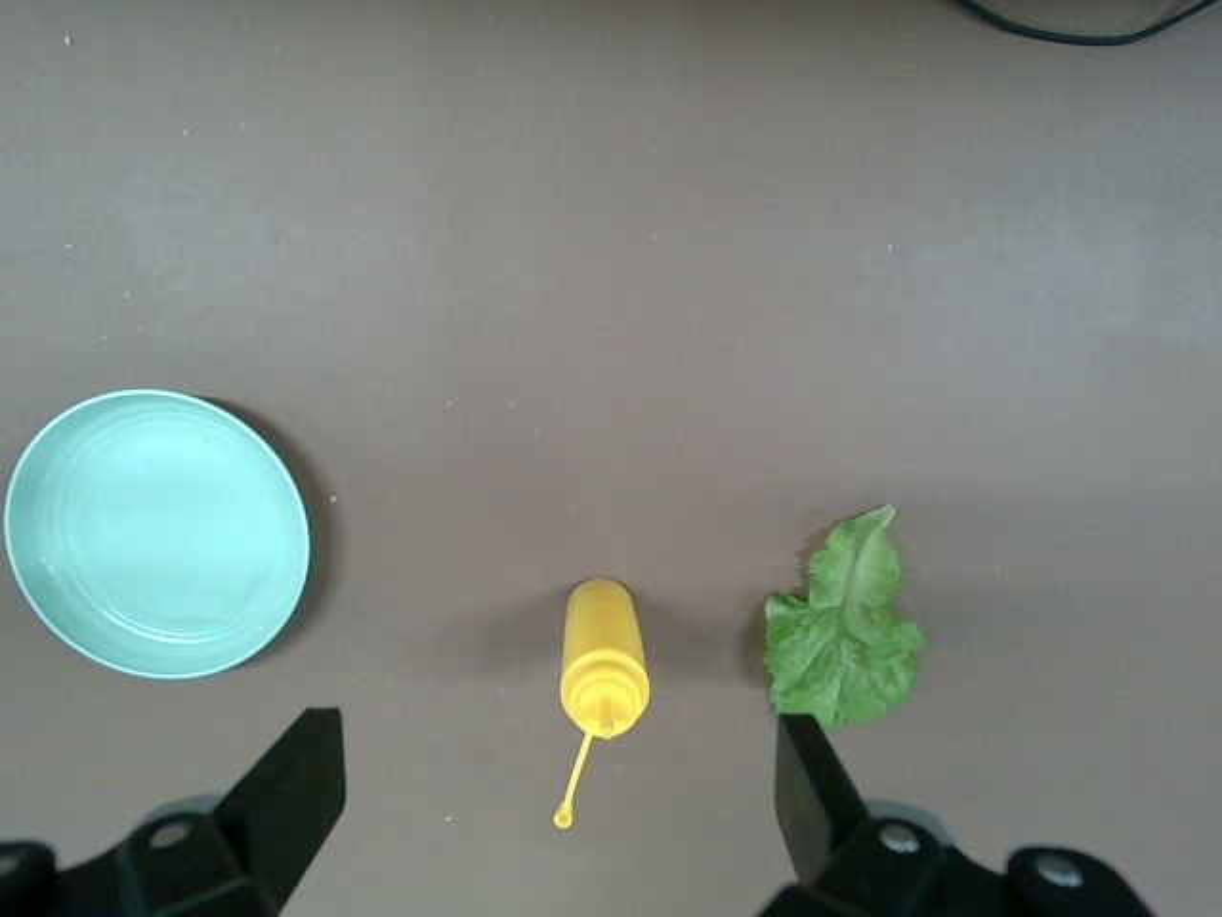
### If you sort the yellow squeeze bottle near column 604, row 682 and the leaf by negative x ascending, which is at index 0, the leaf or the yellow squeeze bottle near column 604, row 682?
the leaf

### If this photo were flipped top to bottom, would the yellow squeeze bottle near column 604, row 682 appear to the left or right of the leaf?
left

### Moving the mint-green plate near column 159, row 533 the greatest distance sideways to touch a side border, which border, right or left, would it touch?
right

